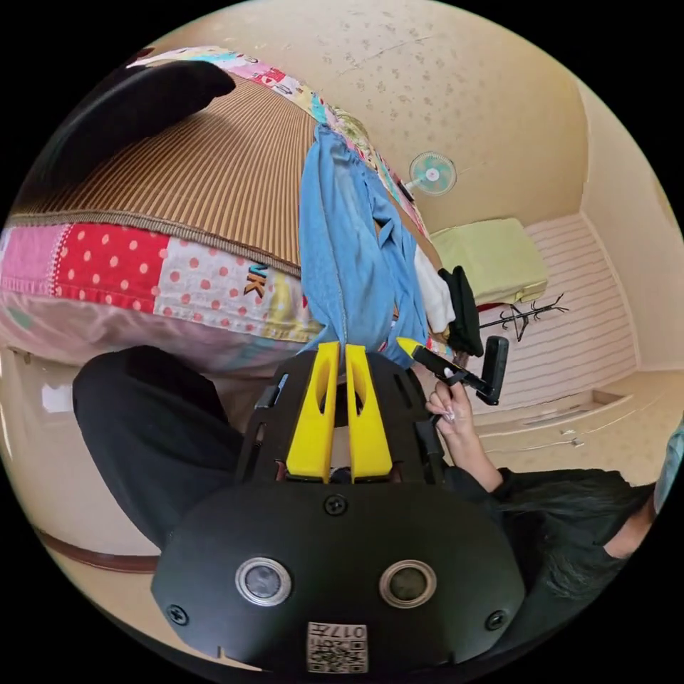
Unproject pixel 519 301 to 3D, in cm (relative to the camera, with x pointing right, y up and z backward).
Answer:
(202.0, 54.9, -178.1)

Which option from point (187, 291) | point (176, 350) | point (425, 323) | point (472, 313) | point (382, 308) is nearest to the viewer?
point (187, 291)

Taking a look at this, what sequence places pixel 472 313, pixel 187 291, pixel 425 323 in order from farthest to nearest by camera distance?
pixel 472 313 > pixel 425 323 > pixel 187 291

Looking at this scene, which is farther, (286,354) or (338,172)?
(338,172)

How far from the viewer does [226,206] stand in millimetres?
163

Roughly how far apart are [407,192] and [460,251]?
1021 mm

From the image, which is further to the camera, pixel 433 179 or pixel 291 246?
pixel 433 179

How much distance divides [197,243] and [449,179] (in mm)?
1708

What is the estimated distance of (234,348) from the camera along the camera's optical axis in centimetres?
23.1

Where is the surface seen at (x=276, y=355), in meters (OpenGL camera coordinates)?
(-0.102, -0.010, -0.282)

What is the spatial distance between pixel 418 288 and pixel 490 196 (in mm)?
2008

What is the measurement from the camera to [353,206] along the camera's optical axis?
401 mm

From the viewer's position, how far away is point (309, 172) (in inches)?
11.36

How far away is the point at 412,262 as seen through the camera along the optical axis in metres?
0.550

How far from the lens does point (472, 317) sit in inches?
30.83

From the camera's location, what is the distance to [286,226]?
0.228 meters

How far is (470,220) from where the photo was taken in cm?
169.6

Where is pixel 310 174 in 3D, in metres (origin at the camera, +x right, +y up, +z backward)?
(-0.068, 0.327, -0.287)

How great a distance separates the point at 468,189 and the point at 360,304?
2092mm

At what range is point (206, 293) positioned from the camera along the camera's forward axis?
0.522 ft

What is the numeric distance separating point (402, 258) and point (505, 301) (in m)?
2.112

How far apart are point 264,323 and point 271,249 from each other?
0.274 ft

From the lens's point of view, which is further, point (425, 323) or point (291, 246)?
point (425, 323)
